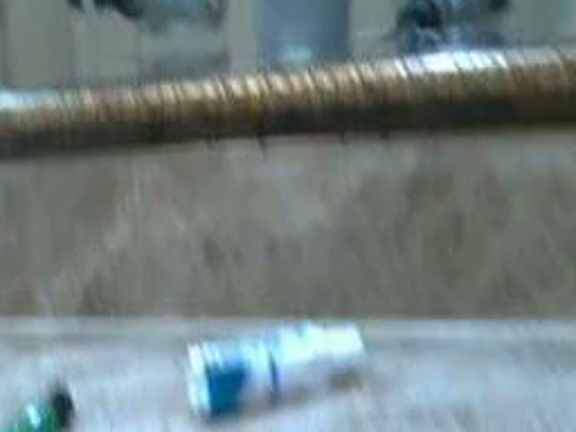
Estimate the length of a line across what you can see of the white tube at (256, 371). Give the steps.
True size: about 14.4 cm
Endpoints: (187, 384), (364, 351)
Size in pixels = sqrt((364 - 187)^2 + (384 - 351)^2) = 180 px
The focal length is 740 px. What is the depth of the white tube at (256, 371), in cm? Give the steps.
Depth = focal length * true size / size in pixels = 740 * 14.4 / 180 = 59.2 cm
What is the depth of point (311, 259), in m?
0.67
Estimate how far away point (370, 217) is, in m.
0.65
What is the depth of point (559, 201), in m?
0.60
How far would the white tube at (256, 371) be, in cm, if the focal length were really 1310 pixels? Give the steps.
Depth = focal length * true size / size in pixels = 1310 * 14.4 / 180 = 104.8 cm
